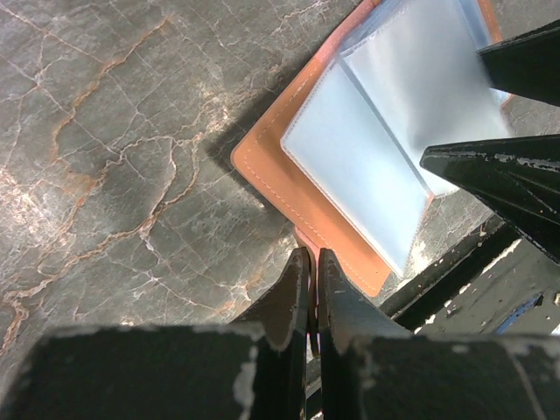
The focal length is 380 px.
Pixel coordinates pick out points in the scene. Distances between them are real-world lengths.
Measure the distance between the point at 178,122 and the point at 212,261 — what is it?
2.35 inches

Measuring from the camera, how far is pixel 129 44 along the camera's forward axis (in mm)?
139

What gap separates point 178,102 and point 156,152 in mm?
21

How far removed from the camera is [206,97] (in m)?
0.153

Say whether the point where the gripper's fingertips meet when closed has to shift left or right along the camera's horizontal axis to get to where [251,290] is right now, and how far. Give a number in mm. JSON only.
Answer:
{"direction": "left", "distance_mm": 27}

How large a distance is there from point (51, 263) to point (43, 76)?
0.212 feet

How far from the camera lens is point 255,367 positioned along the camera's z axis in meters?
0.035

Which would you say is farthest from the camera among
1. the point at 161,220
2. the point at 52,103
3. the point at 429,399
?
the point at 161,220

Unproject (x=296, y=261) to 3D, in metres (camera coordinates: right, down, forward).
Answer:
(0.006, 0.017, 0.129)

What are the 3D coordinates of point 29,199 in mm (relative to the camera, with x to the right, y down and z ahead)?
(-85, -4, 138)

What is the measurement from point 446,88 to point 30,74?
0.566ft

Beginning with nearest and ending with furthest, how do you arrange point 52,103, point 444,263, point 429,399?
1. point 429,399
2. point 52,103
3. point 444,263

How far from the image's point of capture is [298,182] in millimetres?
164

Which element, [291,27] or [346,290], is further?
[291,27]

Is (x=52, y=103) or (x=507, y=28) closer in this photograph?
(x=52, y=103)

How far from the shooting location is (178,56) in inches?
5.73

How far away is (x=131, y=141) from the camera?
146mm

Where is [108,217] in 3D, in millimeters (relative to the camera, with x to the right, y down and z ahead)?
(-64, 3, 149)

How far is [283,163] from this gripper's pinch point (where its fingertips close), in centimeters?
4.3

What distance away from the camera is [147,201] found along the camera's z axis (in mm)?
153

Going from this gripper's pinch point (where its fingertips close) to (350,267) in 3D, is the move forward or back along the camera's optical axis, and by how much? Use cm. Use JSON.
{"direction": "forward", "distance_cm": 3.7}

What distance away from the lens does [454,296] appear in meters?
0.242

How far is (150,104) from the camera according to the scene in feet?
0.478

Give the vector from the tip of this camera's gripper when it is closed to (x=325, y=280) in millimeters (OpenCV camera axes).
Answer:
(-1, 1, -42)

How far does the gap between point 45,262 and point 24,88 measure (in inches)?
2.35

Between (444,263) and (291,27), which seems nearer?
(291,27)

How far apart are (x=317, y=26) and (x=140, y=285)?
132 mm
